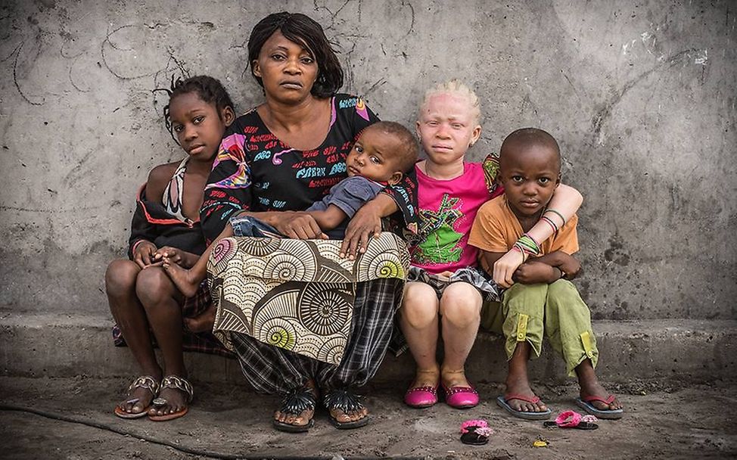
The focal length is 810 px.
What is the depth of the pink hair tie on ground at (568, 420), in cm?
330.9
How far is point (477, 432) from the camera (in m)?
3.133
